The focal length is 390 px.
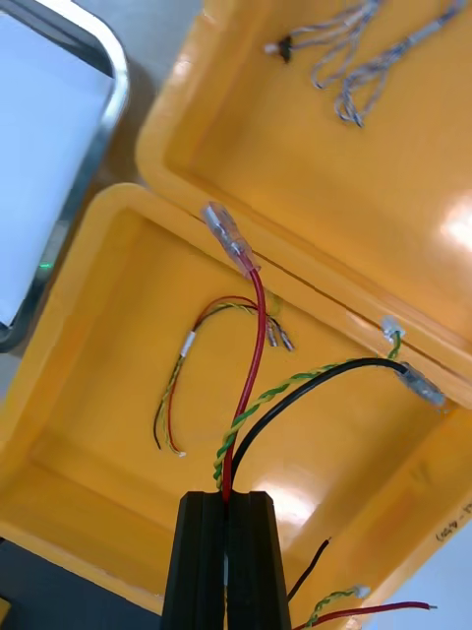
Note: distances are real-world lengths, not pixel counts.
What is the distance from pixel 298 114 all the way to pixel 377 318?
6.03 inches

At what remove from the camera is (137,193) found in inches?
9.17

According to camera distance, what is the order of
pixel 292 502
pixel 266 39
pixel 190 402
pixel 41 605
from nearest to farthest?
1. pixel 266 39
2. pixel 190 402
3. pixel 292 502
4. pixel 41 605

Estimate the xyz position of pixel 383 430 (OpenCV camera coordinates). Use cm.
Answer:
(13.8, 10.2, 34.1)

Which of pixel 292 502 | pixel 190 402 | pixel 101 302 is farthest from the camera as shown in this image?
pixel 292 502

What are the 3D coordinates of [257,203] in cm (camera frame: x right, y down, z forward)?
(2.2, -8.4, 29.3)

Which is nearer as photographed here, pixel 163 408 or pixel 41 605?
pixel 163 408

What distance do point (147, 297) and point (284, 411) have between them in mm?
153

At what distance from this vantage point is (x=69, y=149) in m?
0.286

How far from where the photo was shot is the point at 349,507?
366 millimetres

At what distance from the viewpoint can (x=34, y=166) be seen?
0.292m

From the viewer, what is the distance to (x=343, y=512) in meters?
0.368

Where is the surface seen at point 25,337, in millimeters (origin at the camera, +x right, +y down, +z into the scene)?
(-161, 18, 307)

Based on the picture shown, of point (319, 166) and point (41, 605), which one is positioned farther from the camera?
point (41, 605)

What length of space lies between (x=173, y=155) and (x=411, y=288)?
0.672ft

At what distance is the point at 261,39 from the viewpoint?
0.260 m

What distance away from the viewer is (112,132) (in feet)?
0.848

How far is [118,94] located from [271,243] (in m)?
0.139

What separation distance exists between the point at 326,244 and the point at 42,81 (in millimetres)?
239

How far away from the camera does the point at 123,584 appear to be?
1.065 ft

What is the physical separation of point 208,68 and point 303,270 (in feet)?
0.419

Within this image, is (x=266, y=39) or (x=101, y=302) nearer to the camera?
(x=266, y=39)

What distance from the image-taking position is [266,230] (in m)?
0.237
